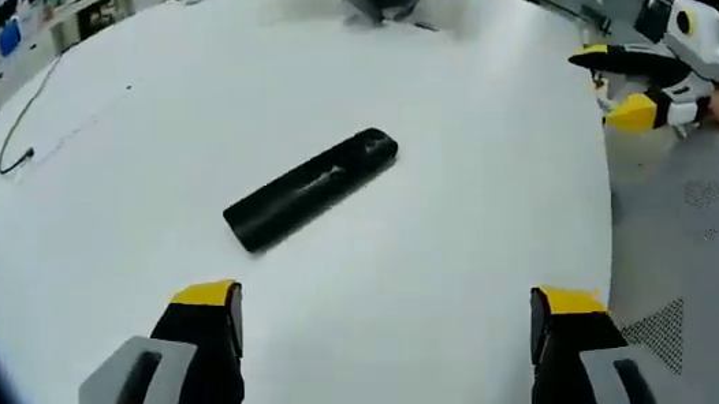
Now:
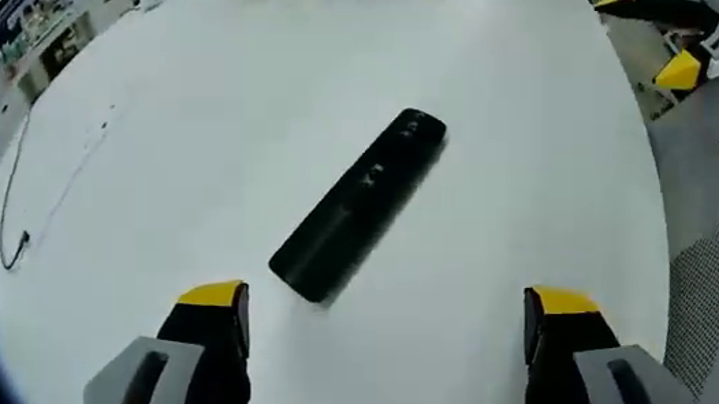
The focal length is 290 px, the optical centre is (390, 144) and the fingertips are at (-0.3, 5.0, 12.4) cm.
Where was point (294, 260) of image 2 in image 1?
[246, 216]
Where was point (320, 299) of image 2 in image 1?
[253, 250]
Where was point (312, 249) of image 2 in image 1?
[266, 213]
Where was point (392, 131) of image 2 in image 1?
[354, 143]
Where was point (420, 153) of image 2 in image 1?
[369, 163]
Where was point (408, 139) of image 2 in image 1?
[367, 153]
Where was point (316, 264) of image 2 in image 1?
[263, 227]
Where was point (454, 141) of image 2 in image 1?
[403, 161]
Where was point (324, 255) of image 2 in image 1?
[271, 223]
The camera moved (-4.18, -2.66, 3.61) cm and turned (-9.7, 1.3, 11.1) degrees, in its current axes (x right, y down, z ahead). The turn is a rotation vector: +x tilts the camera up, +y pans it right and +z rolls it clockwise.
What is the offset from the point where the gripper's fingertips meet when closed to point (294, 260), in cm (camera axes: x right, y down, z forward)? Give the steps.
Same point in image 1: (246, 216)
Lens distortion: noticeable, but triangulation still works here
Corrected for the turn = (246, 216) rotated by (9.7, -1.3, -11.1) degrees = (254, 192)
Disparity in y = 192 - 260 = -68 px
Pixels from centre = 192 - 144 = 48 px
Depth = (focal length · move down - pixels from centre · move ahead) / disparity = (290 · (-2.66) - 48 · 3.61) / (-68) = (-771.4 - 173.28) / (-68) = -944.68 / (-68) = 13.9 cm
Right of the camera ≈ -5.1 cm
Down from the camera ≈ 6.1 cm
Offset = (right, down, depth) - fingertips = (-5.1, 6.1, 13.9) - (-0.3, 5.0, 12.4) = (-4.8, 1.1, 1.5) cm
Between the fingers? maybe
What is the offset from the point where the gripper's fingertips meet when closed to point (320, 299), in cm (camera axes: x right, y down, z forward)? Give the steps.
Same point in image 1: (253, 250)
Lens distortion: noticeable, but triangulation still works here
Corrected for the turn = (253, 250) rotated by (9.7, -1.3, -11.1) degrees = (270, 222)
Disparity in y = 222 - 299 = -77 px
Pixels from centre = 222 - 144 = 78 px
Depth = (focal length · move down - pixels from centre · move ahead) / disparity = (290 · (-2.66) - 78 · 3.61) / (-77) = (-771.4 - 281.58) / (-77) = -1052.98 / (-77) = 13.7 cm
Right of the camera ≈ -3.8 cm
Down from the camera ≈ 8.4 cm
Offset = (right, down, depth) - fingertips = (-3.8, 8.4, 13.7) - (-0.3, 5.0, 12.4) = (-3.5, 3.4, 1.3) cm
Between the fingers? no
